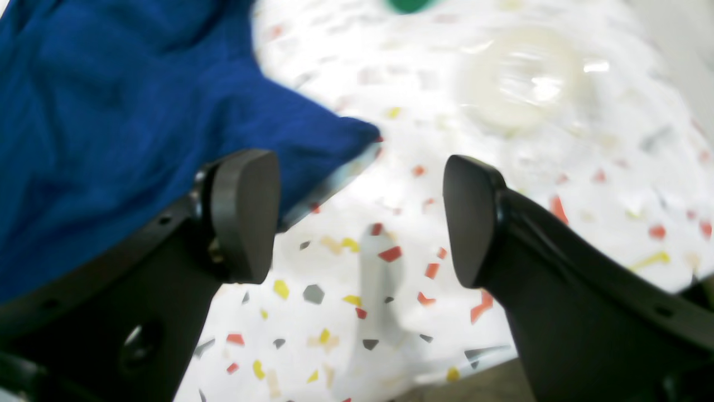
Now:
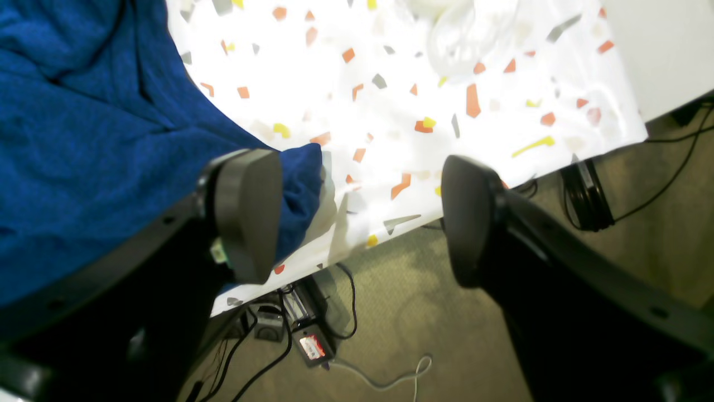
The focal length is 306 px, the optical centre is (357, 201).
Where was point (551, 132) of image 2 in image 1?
[663, 247]
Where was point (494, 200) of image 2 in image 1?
on the gripper
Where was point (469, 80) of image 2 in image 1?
[550, 190]
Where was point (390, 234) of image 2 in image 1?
[474, 368]
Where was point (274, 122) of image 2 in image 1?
[344, 235]
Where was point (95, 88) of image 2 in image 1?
hidden
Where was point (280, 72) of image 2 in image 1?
[351, 188]
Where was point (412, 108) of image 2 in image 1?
hidden
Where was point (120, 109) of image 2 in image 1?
hidden
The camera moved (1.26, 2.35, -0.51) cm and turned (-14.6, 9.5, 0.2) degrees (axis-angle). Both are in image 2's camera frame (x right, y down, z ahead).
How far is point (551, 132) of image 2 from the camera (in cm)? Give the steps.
Same point in image 1: (663, 247)
Lens distortion: small
Corrected for the turn = (663, 247) rotated by (14.6, -9.5, -0.2) degrees = (574, 167)
Disparity in y = 167 - 132 = 35 px
Pixels from centre = 167 - 201 = -34 px
Depth = (focal length * move down - pixels from centre * move ahead) / disparity = (306 * 2.35 - (-34) * (-0.51)) / 35 = (719.1 - 17.34) / 35 = 701.76 / 35 = 20.1 cm
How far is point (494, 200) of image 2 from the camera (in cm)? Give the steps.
Same point in image 1: it moves with the camera, so can't triangulate
Estimated depth: about 7.5 cm
